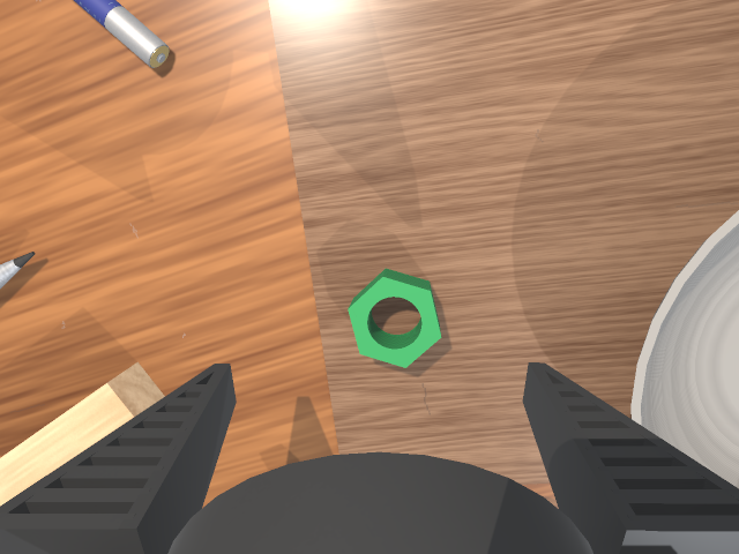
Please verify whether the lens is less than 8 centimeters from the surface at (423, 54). Nope.
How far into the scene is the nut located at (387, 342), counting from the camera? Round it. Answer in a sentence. The depth of the nut located at (387, 342) is 20 centimeters.
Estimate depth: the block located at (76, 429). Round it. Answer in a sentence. The block located at (76, 429) has a depth from the camera of 21 centimeters.
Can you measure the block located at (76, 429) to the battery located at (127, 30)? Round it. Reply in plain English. Straight-line distance, the block located at (76, 429) to the battery located at (127, 30): 16 centimeters.
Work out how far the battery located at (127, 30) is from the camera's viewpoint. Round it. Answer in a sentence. Measured from the camera, the battery located at (127, 30) is 18 centimeters away.
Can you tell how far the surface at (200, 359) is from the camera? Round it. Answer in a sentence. The depth of the surface at (200, 359) is 22 centimeters.
